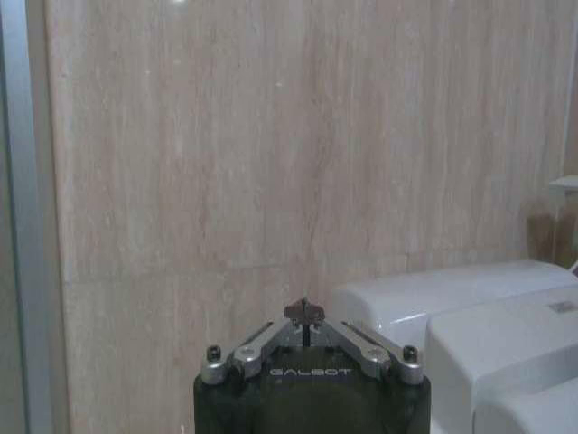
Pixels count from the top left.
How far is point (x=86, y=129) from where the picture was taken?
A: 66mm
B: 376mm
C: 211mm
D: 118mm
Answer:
B
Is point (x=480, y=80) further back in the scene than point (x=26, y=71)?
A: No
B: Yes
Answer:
B
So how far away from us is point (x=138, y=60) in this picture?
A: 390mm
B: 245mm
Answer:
A
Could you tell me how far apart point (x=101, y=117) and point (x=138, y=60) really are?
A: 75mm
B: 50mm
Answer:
A
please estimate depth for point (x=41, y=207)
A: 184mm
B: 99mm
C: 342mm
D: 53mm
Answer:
C
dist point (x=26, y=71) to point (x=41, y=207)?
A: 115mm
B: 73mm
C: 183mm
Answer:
A
